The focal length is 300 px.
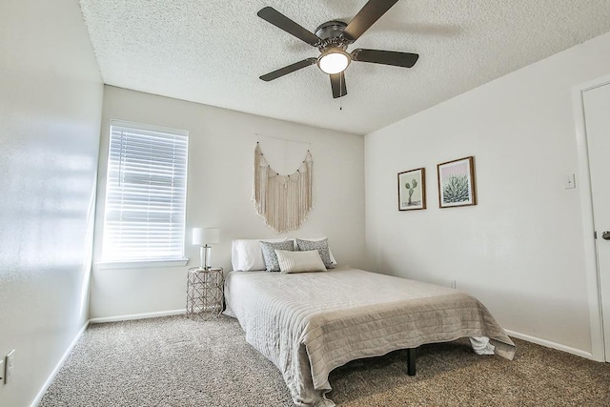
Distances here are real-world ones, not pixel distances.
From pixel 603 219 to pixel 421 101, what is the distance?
7.08 feet

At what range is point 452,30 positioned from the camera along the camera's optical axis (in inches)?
93.6

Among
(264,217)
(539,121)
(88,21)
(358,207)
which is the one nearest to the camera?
(88,21)

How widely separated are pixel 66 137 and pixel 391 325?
2577mm

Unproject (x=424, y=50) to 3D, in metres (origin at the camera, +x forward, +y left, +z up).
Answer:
(2.64, -1.07, 1.37)

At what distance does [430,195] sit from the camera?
3854 mm

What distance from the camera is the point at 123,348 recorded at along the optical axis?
2531 millimetres

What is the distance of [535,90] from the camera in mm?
2828

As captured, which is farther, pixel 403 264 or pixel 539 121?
pixel 403 264

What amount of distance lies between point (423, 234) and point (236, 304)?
8.19 ft

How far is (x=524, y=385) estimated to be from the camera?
1929 mm

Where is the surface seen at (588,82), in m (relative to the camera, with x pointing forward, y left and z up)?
(2.47, -2.37, 1.01)

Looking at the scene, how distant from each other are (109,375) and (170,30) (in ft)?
8.66

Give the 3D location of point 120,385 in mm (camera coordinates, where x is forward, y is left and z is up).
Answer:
(1933, 1202, -1186)

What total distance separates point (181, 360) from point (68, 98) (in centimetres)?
207

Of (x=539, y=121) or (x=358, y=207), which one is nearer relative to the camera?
(x=539, y=121)

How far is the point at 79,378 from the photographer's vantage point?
2.01 meters

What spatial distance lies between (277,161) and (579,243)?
3382 millimetres

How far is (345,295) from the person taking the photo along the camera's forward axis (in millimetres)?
2363

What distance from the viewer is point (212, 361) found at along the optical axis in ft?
7.50

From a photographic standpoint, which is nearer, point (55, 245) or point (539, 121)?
point (55, 245)

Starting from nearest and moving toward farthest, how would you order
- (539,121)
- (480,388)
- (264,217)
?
(480,388)
(539,121)
(264,217)

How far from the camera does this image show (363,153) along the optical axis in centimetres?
505
